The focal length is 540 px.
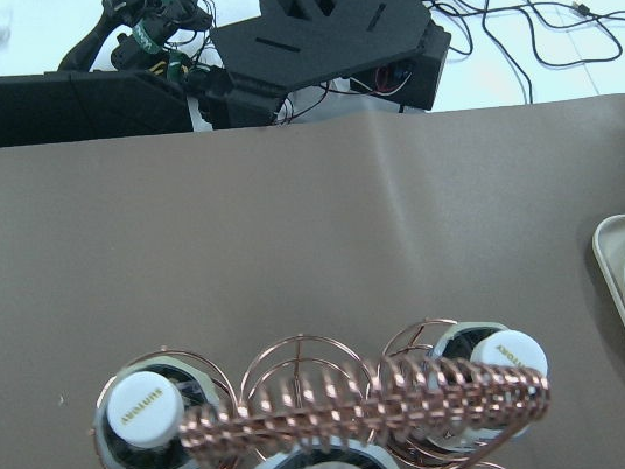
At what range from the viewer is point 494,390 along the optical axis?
0.455 feet

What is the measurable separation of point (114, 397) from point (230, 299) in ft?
0.830

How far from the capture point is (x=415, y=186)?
54.5 cm

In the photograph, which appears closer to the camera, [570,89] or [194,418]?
[194,418]

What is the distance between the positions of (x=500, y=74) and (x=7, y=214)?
64.2 centimetres

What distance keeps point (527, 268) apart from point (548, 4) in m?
0.531

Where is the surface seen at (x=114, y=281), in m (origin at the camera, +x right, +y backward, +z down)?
(-0.177, -0.479, 0.042)

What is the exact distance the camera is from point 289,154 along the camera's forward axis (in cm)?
55.4

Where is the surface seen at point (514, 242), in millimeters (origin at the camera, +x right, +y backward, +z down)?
(192, -521, 7)

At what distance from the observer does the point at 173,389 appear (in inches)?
9.10

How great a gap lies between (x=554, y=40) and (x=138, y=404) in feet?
2.628

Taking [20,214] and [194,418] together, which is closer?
[194,418]

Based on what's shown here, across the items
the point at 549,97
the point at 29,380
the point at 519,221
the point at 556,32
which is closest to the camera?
the point at 29,380

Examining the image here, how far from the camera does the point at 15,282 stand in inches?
18.61

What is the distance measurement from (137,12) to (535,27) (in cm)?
56.6

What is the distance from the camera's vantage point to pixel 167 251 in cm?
49.6

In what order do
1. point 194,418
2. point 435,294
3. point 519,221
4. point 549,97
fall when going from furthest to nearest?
point 549,97
point 519,221
point 435,294
point 194,418

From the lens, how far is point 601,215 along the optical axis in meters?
0.540

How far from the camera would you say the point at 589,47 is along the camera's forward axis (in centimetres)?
80.1

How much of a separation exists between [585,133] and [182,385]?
0.514m

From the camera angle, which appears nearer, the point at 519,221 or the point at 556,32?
the point at 519,221

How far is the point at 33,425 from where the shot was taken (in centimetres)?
41.8

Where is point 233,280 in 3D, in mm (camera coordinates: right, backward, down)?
(-71, -486, 42)
